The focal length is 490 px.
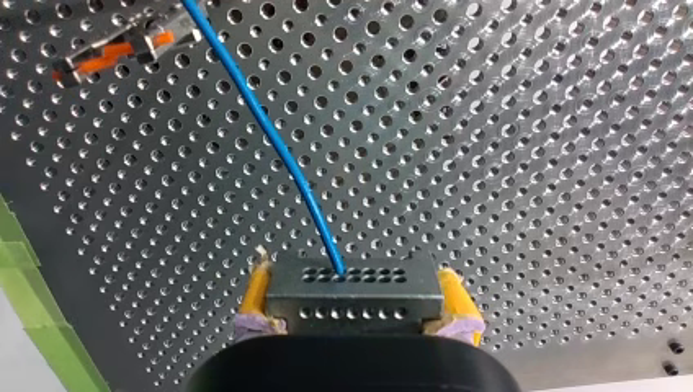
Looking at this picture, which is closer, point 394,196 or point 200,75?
point 200,75

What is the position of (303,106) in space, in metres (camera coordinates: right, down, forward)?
(-0.030, -0.068, 0.324)

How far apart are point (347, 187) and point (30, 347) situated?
337mm

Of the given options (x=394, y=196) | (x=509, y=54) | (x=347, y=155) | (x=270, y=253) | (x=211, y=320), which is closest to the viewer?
(x=509, y=54)

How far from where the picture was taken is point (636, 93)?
31.8 cm

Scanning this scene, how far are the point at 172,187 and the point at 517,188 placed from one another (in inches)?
9.82

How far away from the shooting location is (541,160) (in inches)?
13.54

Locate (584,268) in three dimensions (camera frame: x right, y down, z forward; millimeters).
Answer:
(189, 47, 395)

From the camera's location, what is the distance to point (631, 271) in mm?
400

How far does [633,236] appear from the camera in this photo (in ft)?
1.241

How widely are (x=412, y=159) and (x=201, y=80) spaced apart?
0.490ft

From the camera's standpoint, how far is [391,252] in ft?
1.285

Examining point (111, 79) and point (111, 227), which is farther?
point (111, 227)

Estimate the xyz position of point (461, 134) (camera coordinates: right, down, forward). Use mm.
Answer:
(77, -51, 334)

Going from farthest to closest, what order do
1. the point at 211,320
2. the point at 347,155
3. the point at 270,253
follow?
the point at 211,320
the point at 270,253
the point at 347,155

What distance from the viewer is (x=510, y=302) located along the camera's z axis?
41.9cm

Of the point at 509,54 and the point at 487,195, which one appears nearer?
the point at 509,54

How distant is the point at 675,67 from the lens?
1.013 ft

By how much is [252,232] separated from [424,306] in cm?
27.6

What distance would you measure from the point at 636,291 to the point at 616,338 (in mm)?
56

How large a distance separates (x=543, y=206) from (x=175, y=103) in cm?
26.9

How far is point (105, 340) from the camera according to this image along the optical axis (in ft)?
1.460

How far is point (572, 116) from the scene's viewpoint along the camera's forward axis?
330 mm
